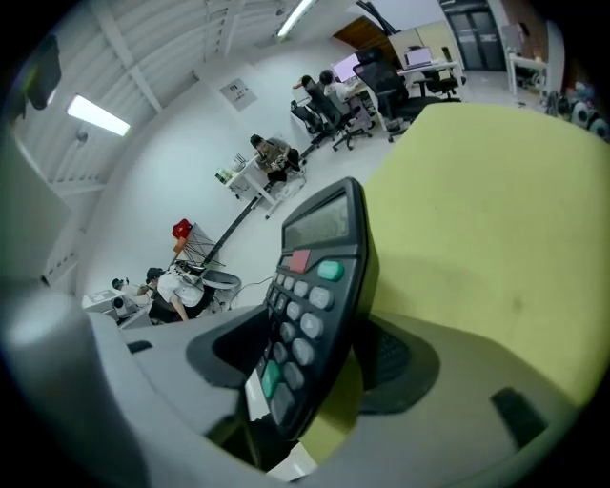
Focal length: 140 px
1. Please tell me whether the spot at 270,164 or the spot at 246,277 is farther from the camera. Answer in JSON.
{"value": "spot at 270,164"}
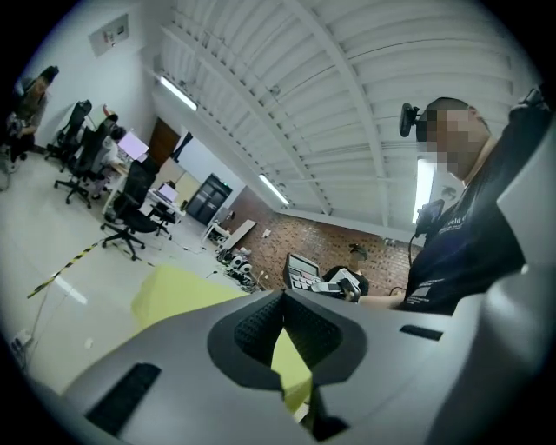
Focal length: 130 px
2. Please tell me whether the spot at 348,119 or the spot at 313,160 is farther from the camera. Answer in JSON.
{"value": "spot at 313,160"}
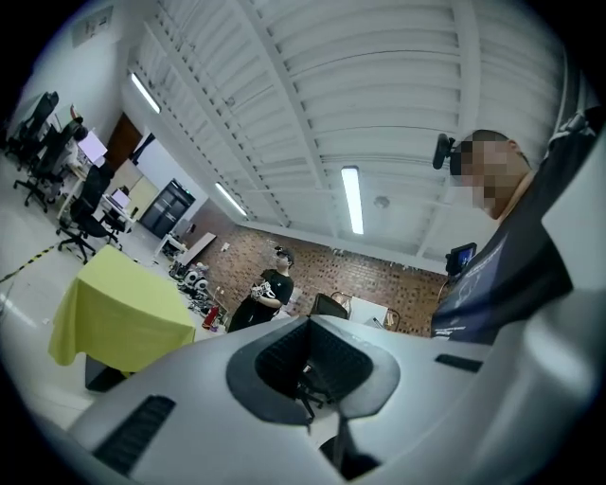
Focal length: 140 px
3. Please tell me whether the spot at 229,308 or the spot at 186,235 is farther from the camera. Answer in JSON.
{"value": "spot at 186,235"}
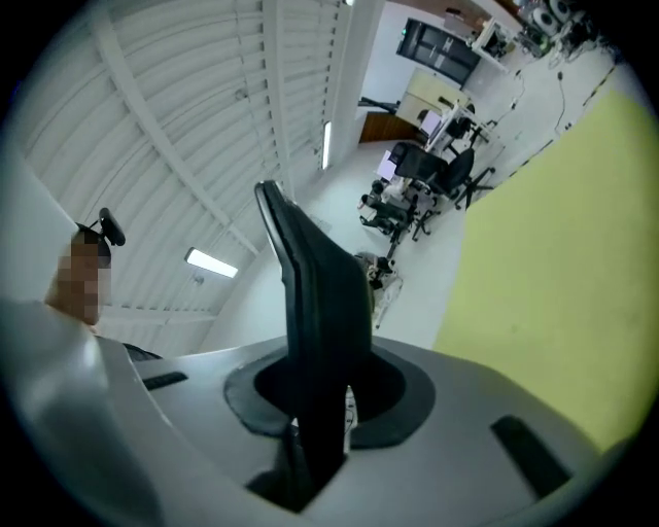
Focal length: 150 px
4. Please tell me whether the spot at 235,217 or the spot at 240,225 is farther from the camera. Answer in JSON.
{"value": "spot at 240,225"}
